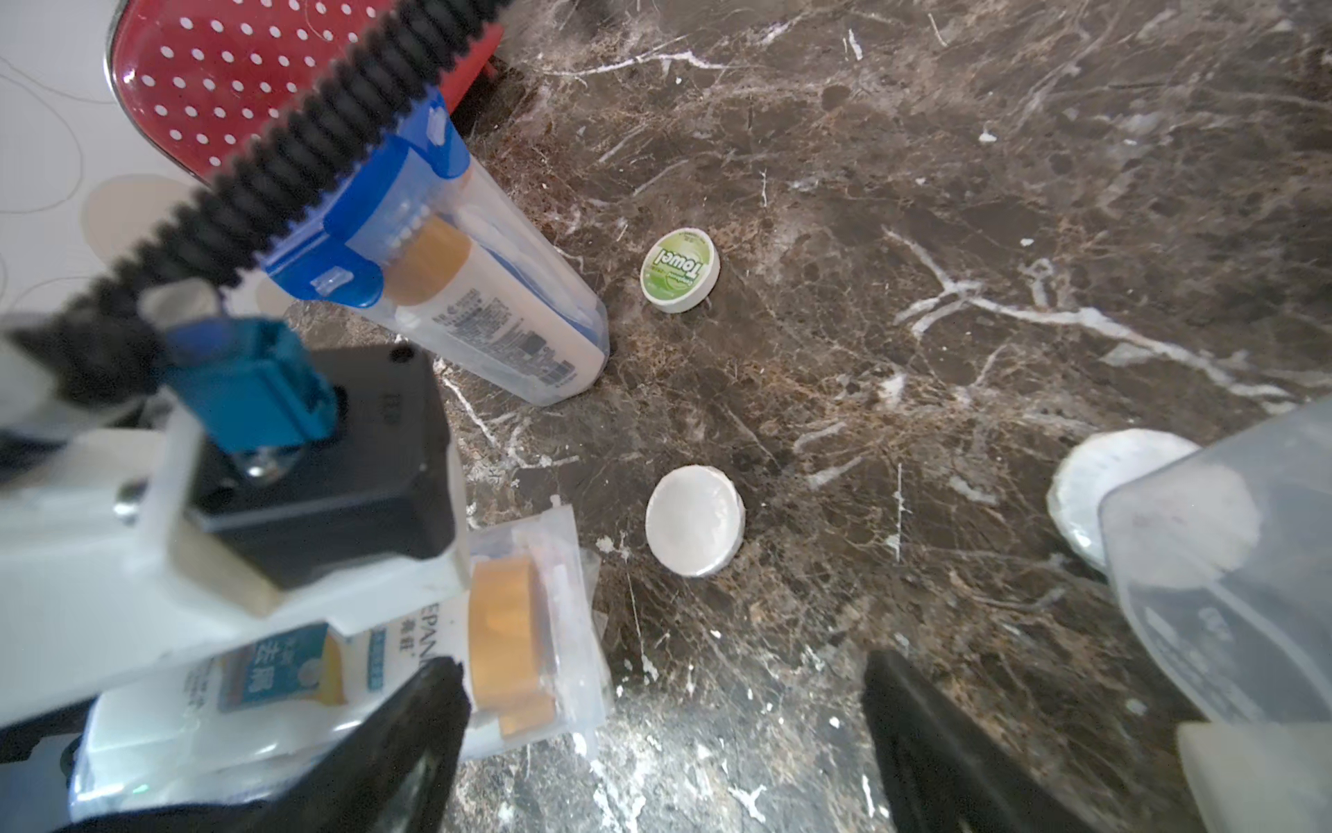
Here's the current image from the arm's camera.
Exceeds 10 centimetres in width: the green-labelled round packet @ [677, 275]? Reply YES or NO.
NO
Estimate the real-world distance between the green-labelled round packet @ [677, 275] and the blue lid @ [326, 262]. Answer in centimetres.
About 15.9 centimetres
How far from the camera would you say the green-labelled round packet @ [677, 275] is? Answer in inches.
About 10.1 inches
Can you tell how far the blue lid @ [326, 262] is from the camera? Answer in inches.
About 6.0 inches
